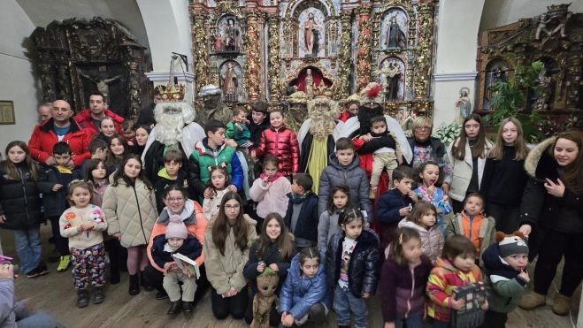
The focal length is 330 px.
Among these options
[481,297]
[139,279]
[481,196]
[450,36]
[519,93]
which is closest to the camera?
[481,297]

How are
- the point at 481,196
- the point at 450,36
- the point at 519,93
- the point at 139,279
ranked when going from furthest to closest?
the point at 450,36 → the point at 519,93 → the point at 139,279 → the point at 481,196

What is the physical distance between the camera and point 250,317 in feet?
9.02

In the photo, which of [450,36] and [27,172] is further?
[450,36]

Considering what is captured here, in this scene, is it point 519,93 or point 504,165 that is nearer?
point 504,165

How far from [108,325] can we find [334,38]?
678 centimetres

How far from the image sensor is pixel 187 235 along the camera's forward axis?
2.86 metres

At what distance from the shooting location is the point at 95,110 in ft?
14.0

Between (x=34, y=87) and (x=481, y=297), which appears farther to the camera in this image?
(x=34, y=87)

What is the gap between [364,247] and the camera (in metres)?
2.49

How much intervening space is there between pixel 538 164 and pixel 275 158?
90.6 inches

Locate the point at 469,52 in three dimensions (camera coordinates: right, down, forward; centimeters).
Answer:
(352, -221, 651)

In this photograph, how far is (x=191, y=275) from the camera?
2871 millimetres

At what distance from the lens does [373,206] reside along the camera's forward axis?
347 centimetres

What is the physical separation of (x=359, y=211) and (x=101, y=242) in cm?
242

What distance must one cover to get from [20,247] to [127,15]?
5.72 metres

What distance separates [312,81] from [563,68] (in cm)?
463

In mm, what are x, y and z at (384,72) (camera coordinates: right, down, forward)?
(2040, -2001, 7211)

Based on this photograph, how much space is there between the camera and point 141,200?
10.3 ft

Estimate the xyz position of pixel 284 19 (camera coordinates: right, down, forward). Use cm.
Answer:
(-16, -333, 754)

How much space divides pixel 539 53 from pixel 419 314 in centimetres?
592

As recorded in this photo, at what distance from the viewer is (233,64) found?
25.5ft

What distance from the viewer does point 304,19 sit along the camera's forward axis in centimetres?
768
